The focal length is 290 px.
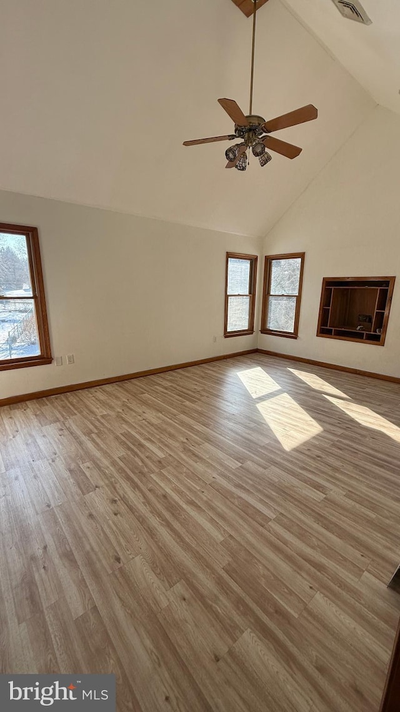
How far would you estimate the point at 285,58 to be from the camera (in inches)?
124

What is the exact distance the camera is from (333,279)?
5219 mm

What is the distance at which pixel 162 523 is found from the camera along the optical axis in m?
1.85

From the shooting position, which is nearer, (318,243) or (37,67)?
(37,67)

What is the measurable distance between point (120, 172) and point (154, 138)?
587 millimetres

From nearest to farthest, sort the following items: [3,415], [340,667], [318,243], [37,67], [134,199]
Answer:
[340,667]
[37,67]
[3,415]
[134,199]
[318,243]

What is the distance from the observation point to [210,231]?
5.34 metres

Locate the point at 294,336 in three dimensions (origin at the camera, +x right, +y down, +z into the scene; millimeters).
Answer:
(1939, -390, 5945)

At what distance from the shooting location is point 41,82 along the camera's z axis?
253 cm

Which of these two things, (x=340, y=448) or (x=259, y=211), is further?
(x=259, y=211)

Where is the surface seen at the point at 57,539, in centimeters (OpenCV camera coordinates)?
(-85, 110, 174)

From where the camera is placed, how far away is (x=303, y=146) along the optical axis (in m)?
4.40

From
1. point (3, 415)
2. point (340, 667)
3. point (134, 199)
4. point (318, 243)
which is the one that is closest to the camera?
point (340, 667)

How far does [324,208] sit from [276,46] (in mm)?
2677

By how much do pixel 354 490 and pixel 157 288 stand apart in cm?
385

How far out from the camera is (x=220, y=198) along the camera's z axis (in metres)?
4.74

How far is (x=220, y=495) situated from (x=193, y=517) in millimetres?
283

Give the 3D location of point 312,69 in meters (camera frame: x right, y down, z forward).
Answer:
(1.31, -3.33, 3.38)

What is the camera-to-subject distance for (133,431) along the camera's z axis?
3.03 m

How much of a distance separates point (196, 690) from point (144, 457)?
1593 mm

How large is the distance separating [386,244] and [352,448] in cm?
352

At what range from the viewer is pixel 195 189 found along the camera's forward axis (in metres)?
4.38

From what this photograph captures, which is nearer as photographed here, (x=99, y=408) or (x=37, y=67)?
(x=37, y=67)
